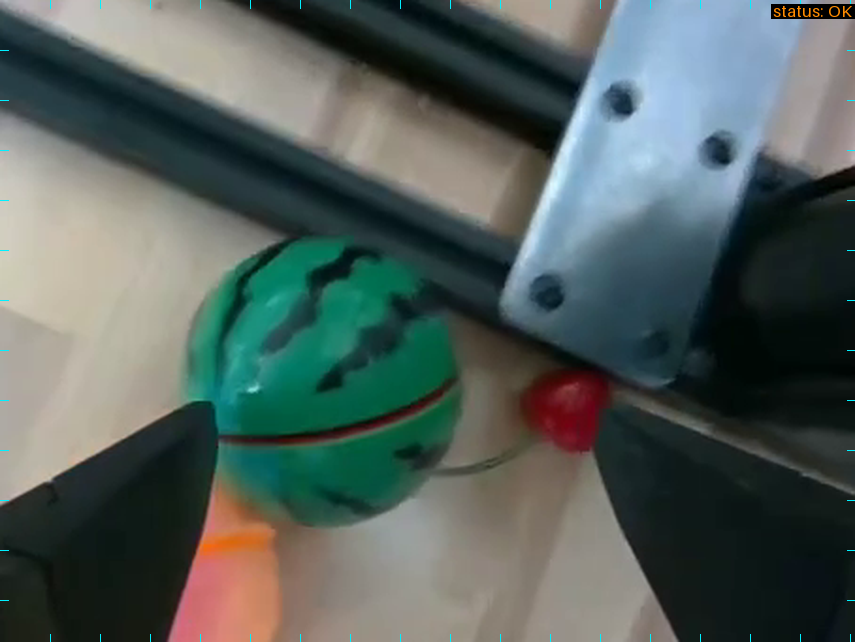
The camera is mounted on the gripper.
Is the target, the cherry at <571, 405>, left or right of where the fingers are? right
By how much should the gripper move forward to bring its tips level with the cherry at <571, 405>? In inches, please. 1.8 in
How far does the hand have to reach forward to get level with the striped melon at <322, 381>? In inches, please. 0.2 in
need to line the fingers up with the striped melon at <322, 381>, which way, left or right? left
